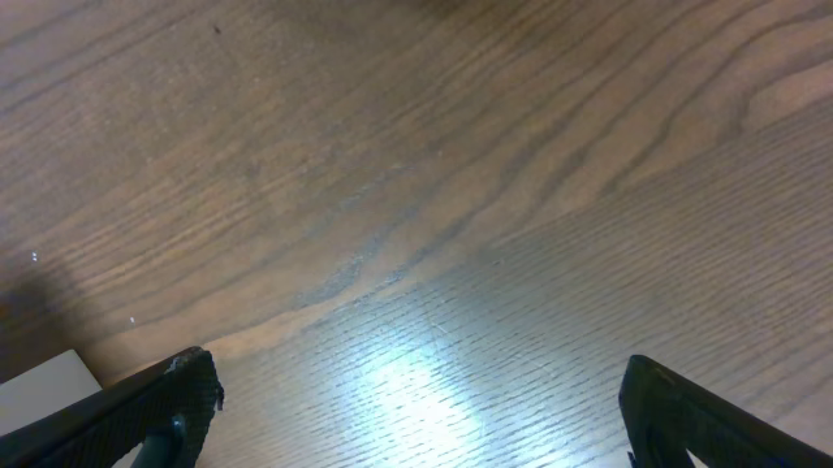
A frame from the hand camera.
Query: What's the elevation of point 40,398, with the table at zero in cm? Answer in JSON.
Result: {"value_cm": 3.5}
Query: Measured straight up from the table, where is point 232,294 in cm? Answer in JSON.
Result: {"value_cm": 0.0}
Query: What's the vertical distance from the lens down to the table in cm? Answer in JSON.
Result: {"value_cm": 23.9}
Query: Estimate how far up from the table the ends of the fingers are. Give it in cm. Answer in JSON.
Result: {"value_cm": 15.2}
